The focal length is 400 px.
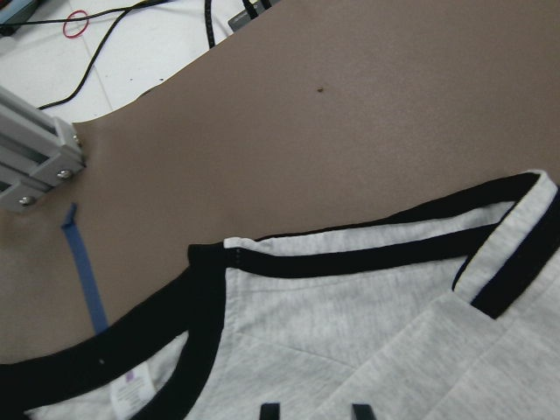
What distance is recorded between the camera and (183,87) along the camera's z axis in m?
0.278

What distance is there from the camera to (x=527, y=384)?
6.35 inches

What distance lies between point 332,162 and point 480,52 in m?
0.101

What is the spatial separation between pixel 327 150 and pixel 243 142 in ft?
0.176

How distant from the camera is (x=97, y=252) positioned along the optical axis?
0.843 ft

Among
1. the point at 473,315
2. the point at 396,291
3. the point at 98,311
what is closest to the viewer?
the point at 473,315

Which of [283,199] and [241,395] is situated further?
[283,199]

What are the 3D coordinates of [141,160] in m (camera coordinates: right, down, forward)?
(-0.093, -0.032, 0.268)

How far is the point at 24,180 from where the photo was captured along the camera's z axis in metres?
0.260

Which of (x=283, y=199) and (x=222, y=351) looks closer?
(x=222, y=351)

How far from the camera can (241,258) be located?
0.213 meters

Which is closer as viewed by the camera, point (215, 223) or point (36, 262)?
point (215, 223)

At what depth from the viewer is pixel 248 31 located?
10.89 inches

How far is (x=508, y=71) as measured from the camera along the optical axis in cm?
21.5

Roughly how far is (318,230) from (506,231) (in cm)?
8.6

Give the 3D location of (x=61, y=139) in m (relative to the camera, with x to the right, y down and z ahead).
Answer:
(-0.140, -0.044, 0.258)

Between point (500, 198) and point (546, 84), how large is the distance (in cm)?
6.9

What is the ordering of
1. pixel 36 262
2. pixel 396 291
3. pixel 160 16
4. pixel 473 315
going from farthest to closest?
pixel 160 16 → pixel 36 262 → pixel 396 291 → pixel 473 315

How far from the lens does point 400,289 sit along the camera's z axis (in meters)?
0.192

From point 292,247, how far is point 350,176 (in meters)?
0.052

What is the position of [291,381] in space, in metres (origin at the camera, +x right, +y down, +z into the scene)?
(0.005, 0.084, 0.196)

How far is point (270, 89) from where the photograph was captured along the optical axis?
257 mm

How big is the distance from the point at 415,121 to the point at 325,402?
0.151 metres
